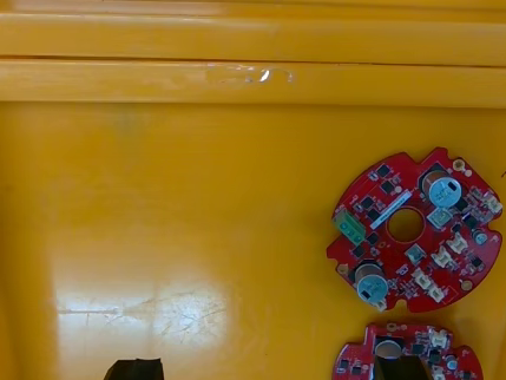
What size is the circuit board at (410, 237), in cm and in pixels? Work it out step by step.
Physical span ~ 8.8 cm
Edge pixels: (354, 288), (479, 176)
Span in the image = sqrt((479 - 354)**2 + (288 - 176)**2) = 168 px
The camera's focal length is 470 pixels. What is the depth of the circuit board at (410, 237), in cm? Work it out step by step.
Distance from the camera = focal length * physical span / span in the image = 470 * 8.8 / 168 = 24.6 cm
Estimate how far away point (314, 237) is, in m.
0.260
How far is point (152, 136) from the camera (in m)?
0.238
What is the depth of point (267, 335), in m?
0.280
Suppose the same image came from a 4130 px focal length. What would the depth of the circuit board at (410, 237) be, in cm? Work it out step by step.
Distance from the camera = focal length * physical span / span in the image = 4130 * 8.8 / 168 = 216.3 cm
